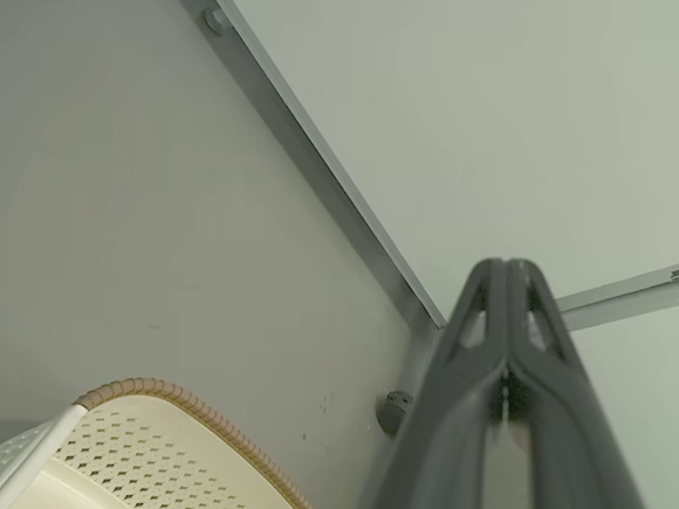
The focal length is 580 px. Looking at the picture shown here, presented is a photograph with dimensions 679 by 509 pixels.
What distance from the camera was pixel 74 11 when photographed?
0.682 metres

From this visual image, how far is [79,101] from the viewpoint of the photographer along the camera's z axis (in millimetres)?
658

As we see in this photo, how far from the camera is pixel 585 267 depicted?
2.705ft

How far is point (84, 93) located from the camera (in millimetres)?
665

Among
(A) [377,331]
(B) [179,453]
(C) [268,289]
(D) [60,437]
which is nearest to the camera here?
(D) [60,437]

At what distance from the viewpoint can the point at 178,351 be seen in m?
0.657

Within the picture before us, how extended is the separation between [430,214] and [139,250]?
15.58 inches

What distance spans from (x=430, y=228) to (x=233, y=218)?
28.5 cm

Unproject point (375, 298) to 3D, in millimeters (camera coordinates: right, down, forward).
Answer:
(61, 74, 970)

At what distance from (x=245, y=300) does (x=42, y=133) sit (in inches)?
10.68

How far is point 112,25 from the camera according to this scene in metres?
0.719

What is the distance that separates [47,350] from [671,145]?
719 mm

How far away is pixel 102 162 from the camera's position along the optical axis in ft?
2.152

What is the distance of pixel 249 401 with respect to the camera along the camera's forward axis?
708mm

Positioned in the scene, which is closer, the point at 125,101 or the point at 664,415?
the point at 125,101

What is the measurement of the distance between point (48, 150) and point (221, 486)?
13.94 inches

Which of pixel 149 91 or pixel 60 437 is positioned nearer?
pixel 60 437

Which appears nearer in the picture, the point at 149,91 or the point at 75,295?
the point at 75,295

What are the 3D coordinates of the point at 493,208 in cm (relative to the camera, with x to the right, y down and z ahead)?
(22.4, -6.7, 81.7)

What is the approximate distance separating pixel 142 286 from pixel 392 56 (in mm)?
398

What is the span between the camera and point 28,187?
0.592 meters

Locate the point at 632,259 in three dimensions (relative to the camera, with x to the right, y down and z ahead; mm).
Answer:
(436, 8, 790)

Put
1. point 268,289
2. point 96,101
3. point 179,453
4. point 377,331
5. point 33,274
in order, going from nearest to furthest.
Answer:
point 179,453 → point 33,274 → point 96,101 → point 268,289 → point 377,331
